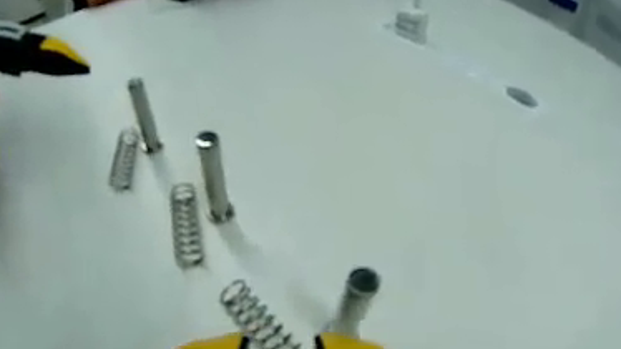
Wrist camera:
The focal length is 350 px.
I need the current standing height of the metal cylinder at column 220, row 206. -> I'd say 0.057 m.
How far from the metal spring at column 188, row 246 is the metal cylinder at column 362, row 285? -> Estimated: 0.110 m.
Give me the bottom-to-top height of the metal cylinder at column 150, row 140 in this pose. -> It's 0.056 m tall.
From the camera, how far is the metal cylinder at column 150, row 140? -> About 0.241 m.
